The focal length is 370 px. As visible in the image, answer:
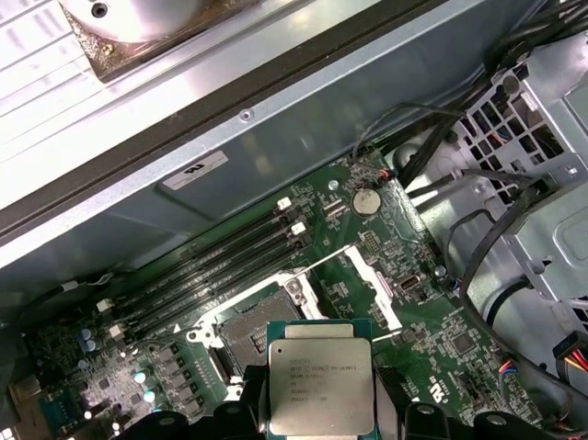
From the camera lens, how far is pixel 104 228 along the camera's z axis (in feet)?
0.512

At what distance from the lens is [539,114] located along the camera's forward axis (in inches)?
7.92

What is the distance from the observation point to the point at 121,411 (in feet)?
0.858

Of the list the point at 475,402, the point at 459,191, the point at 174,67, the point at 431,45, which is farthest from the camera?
the point at 174,67

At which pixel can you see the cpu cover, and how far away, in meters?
[382, 294], 0.265 meters

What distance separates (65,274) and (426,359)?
24.2 centimetres

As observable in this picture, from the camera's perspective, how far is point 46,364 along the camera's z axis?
0.264 metres

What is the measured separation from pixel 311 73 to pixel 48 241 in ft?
0.365

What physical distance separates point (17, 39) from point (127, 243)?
256 mm

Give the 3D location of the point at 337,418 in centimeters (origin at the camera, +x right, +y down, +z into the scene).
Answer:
(1.7, 7.7, 13.8)

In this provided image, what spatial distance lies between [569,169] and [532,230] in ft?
0.155

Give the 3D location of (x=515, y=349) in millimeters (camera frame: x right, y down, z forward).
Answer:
(166, 97, 267)

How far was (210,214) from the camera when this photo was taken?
0.240m

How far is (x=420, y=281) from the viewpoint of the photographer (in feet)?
0.864

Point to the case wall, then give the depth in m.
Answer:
(277, 138), 0.162 m

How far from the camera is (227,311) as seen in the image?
0.874 ft

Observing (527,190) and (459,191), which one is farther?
(459,191)

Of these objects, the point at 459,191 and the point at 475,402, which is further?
the point at 459,191

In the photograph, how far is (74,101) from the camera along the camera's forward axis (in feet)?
1.032
